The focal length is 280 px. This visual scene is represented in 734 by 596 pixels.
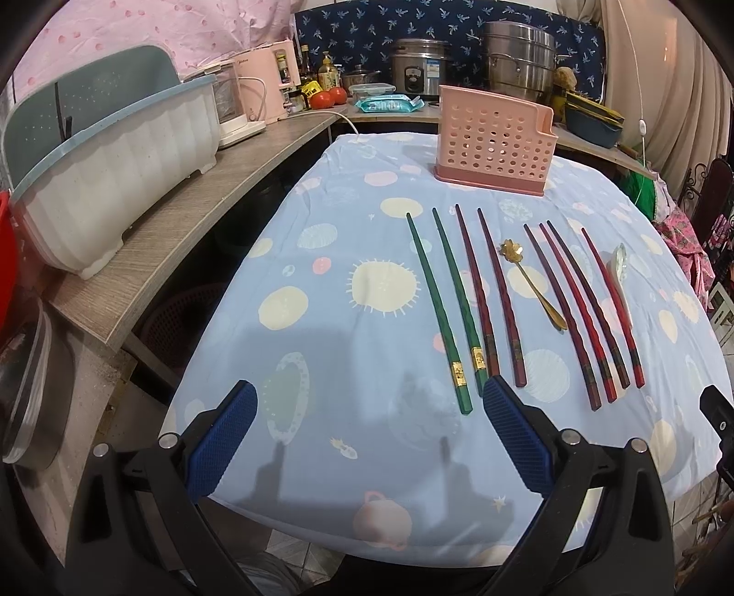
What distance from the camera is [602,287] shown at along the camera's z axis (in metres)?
0.237

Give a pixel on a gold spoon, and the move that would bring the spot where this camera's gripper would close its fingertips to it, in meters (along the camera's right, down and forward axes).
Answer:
(532,284), offset (0.164, -0.047, 0.115)

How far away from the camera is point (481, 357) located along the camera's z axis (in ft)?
0.657

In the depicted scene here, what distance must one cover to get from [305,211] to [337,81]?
0.982m

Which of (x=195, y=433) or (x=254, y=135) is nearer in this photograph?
(x=195, y=433)

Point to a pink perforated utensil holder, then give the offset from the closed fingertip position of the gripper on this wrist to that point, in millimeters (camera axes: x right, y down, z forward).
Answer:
[494,146], offset (180, -249, 198)

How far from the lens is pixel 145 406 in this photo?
0.258m

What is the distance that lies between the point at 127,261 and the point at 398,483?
1.198 ft

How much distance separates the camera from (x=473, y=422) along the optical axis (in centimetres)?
16.8

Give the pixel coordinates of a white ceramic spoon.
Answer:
(620, 268)

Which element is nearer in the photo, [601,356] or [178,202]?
[601,356]

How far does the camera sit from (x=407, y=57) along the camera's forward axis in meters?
0.726

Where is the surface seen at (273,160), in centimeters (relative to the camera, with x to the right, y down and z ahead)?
(-15.3, -22.4, 40.4)

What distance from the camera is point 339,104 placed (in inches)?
33.75

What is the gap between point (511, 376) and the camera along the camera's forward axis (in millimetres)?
188

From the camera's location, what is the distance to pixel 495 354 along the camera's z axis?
200mm

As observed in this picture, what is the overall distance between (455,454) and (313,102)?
3.291ft

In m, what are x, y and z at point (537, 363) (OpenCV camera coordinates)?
(0.136, 0.053, 0.192)

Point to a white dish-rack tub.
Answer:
[110,184]

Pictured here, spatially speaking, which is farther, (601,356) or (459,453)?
(601,356)

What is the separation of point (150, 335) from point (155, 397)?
209mm
